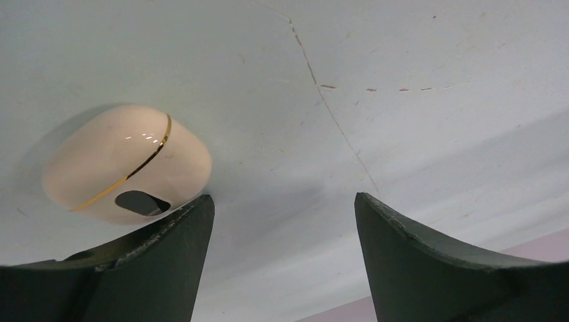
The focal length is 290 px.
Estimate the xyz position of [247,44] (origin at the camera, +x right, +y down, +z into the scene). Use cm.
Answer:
(-1.2, -3.8, 9.3)

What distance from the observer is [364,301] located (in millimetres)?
447

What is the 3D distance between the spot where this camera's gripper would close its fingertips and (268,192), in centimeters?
1.1

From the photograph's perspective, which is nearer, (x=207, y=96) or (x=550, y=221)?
(x=207, y=96)

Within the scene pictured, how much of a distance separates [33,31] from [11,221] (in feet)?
0.326

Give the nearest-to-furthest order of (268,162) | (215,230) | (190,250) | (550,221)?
(190,250), (268,162), (215,230), (550,221)

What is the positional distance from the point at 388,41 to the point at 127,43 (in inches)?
3.39

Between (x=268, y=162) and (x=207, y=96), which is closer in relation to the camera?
(x=207, y=96)

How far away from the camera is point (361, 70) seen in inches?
4.33

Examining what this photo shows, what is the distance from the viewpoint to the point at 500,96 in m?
0.140

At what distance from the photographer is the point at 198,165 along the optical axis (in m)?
0.105

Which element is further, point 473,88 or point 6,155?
point 473,88

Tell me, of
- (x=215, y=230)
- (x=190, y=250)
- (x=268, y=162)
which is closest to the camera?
(x=190, y=250)

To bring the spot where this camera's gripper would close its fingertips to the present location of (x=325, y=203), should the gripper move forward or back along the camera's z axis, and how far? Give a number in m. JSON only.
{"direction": "forward", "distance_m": 0.030}

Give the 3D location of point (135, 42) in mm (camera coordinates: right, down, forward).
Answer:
(-45, -35, 84)

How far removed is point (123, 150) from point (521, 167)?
0.245 meters

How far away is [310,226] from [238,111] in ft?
0.369

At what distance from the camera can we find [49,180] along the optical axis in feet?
0.313

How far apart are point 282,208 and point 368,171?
0.054m

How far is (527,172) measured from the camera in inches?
8.32

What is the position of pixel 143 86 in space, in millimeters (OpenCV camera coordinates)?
(-48, -25, 95)

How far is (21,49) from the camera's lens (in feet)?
0.260

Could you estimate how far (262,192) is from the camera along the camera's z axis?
0.512 feet

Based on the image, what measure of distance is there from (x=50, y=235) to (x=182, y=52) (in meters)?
0.123

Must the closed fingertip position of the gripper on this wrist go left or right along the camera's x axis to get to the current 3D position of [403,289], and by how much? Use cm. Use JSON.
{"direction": "right", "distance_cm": 3.6}

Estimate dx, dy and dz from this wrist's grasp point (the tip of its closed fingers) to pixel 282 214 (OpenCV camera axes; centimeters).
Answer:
(-0.1, 1.4, 2.9)

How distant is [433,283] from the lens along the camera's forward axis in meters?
0.068
